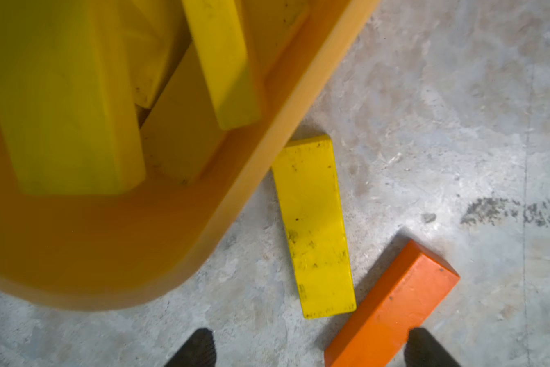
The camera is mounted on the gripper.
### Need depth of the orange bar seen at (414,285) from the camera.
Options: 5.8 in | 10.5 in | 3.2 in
5.8 in

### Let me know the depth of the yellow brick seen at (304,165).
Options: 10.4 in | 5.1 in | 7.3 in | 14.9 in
5.1 in

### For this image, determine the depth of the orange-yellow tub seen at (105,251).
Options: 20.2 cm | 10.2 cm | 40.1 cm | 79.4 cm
10.2 cm

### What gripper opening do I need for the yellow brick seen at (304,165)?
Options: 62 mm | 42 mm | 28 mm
28 mm

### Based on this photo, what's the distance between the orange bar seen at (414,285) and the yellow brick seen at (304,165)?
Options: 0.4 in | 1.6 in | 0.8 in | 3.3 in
3.3 in

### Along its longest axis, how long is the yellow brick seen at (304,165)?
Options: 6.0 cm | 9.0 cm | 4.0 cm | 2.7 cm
9.0 cm

